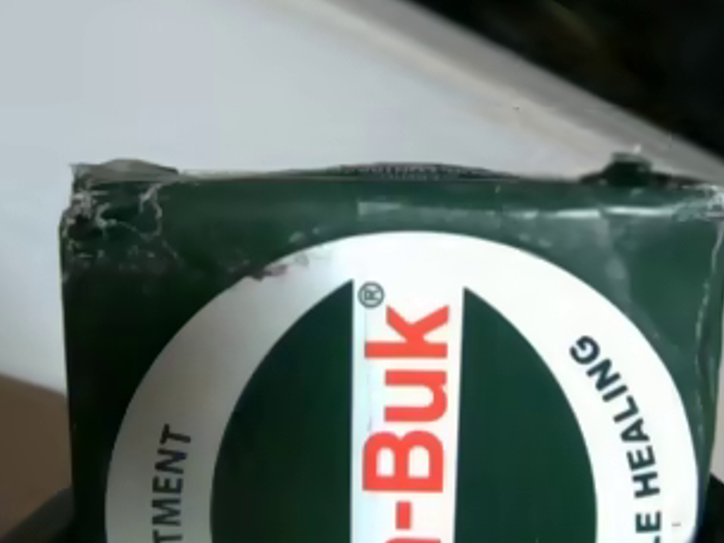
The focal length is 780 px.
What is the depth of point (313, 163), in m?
0.512
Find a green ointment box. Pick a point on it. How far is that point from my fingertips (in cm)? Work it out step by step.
Where the fingertips would meet: pixel (365, 506), depth ~ 9.5 cm
Green ointment box: pixel (396, 348), depth ~ 7.1 cm
Forward = object depth - fingertip depth = 7.1 - 9.5 = -2.4 cm
Right of the fingertips ~ 0.3 cm
Down from the fingertips ~ -2.3 cm
Distance = sqrt(forward**2 + right**2 + down**2) = sqrt((-2.4)**2 + 0.3**2 + (-2.3)**2) = 3.3 cm
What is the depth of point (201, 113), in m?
0.484
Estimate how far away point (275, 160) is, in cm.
50.9
